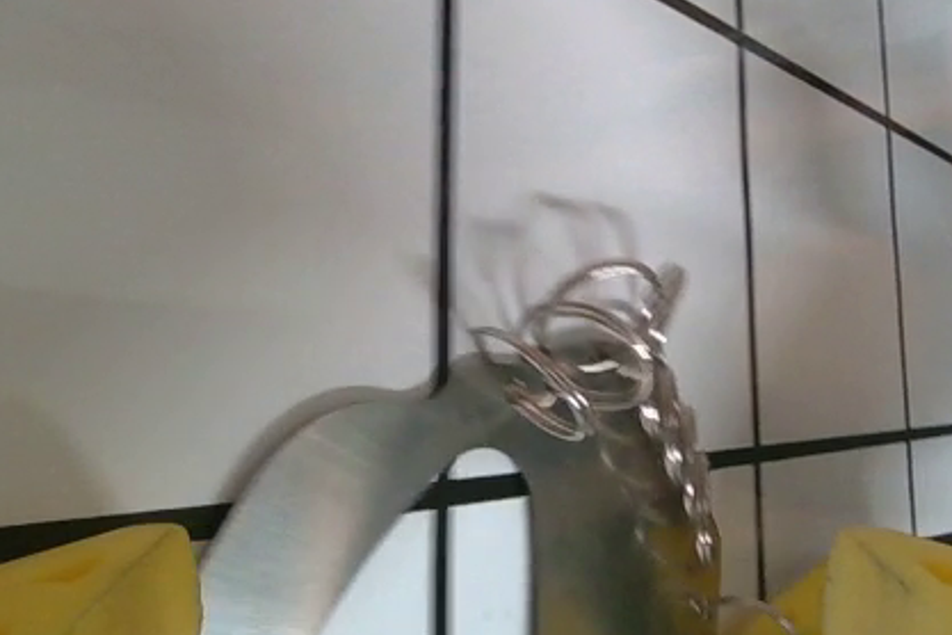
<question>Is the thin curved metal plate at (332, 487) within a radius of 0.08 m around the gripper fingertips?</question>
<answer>yes</answer>
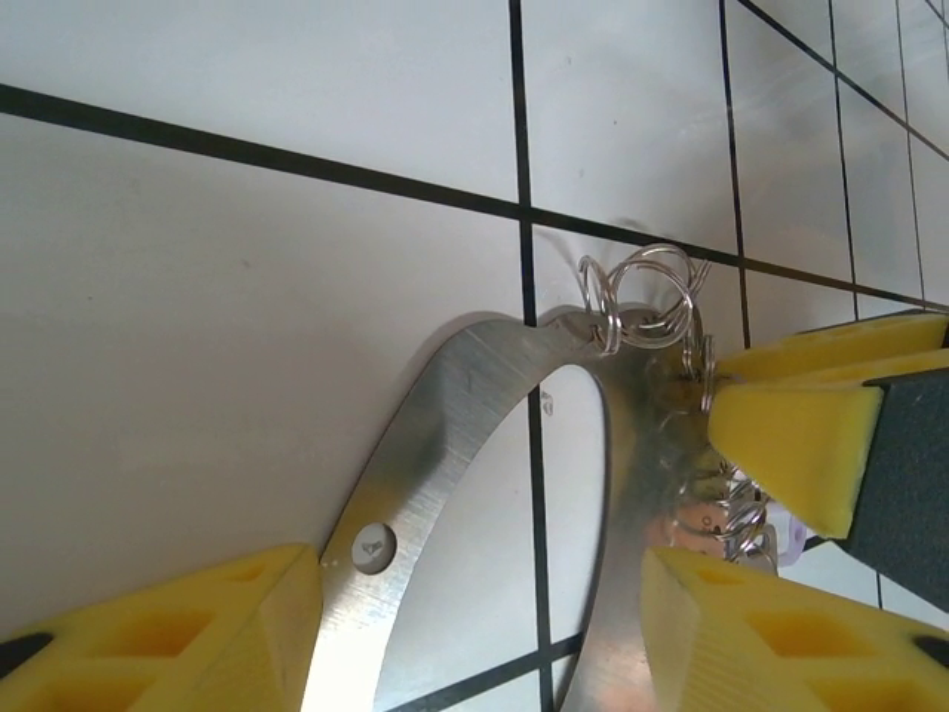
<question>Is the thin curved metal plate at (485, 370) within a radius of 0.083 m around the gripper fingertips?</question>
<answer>yes</answer>
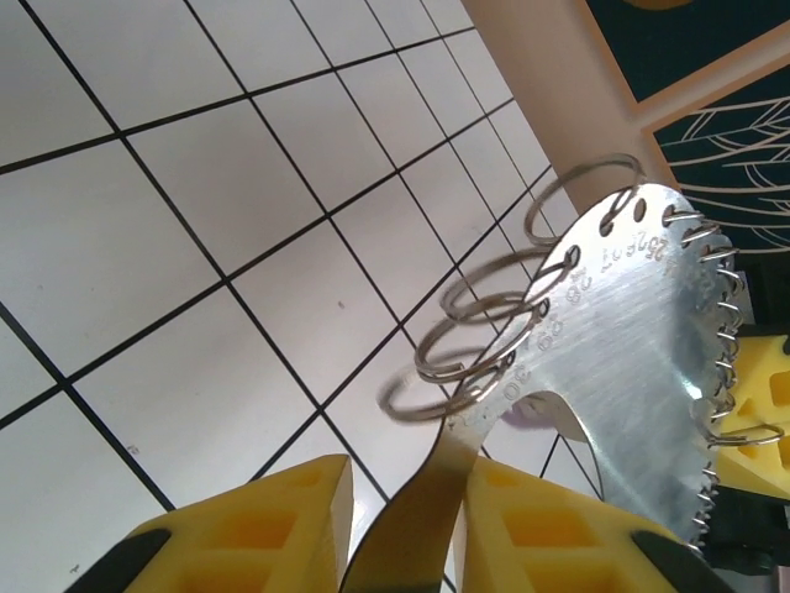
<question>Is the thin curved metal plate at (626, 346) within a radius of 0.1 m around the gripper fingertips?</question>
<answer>yes</answer>
